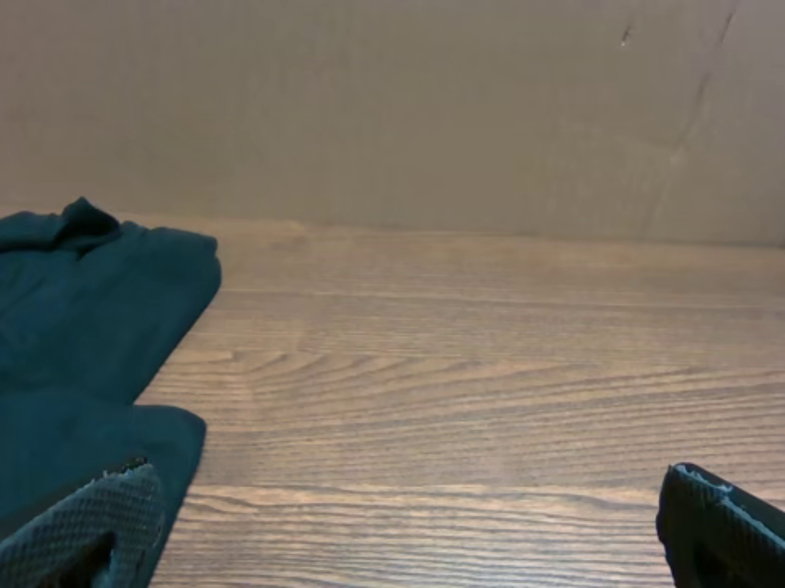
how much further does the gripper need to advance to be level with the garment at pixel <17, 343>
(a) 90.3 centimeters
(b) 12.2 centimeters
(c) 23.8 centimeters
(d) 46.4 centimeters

(c) 23.8 centimeters

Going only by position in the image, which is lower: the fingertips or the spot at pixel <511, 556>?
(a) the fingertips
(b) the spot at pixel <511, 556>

(b) the spot at pixel <511, 556>

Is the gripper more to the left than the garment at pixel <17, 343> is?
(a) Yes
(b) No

(b) No

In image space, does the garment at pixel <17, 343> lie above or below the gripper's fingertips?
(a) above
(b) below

(a) above

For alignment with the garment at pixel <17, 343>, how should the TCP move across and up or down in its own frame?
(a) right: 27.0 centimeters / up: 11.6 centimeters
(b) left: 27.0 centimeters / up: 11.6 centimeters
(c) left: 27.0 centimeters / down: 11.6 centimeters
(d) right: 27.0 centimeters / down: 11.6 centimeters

(c) left: 27.0 centimeters / down: 11.6 centimeters

